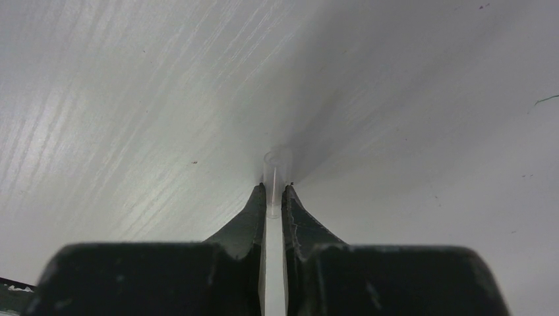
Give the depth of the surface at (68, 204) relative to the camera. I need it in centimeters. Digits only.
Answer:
15.5
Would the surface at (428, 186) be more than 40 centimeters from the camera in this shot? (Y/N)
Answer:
N
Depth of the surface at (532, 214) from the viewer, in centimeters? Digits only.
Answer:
18.2
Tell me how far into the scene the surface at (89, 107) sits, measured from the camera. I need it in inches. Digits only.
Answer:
4.7
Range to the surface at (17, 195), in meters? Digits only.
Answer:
0.149
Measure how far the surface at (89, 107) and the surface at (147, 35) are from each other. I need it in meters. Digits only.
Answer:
0.043
